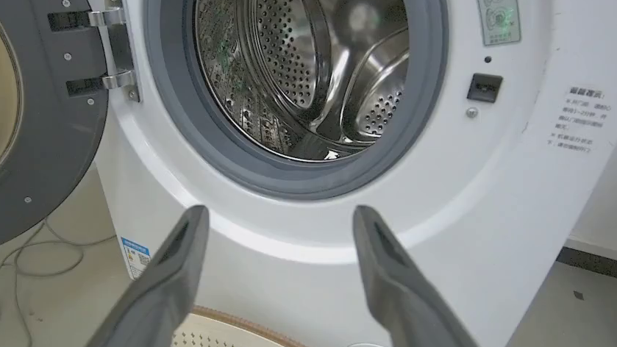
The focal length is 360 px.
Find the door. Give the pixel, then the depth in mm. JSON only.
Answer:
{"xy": [54, 156], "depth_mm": 428}

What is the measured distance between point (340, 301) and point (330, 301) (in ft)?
0.050

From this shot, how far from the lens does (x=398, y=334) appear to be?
0.254 ft

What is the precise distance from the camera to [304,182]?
42.9 cm

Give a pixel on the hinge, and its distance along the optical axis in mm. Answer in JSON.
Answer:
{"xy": [117, 45], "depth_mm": 436}

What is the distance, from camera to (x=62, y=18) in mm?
386

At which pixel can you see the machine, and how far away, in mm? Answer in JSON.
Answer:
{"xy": [305, 280], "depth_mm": 473}

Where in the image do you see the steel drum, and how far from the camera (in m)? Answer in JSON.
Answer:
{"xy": [305, 45], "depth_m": 0.755}

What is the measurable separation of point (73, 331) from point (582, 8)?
2.654 feet

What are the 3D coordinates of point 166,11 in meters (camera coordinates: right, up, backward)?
(-0.164, 0.188, -0.417)

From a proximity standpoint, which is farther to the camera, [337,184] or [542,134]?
[337,184]

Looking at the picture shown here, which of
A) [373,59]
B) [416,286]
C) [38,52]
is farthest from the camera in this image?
[373,59]

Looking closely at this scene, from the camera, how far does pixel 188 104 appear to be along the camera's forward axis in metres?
0.471

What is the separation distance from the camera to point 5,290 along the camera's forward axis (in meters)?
0.678

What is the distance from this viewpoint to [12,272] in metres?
0.719

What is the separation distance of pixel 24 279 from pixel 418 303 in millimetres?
915

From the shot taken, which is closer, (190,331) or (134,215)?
(190,331)

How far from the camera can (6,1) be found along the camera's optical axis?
344mm

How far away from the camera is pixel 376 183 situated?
39.4 centimetres

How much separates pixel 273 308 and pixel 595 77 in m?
0.446

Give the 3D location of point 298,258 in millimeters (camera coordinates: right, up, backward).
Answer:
(-13, -110, -463)
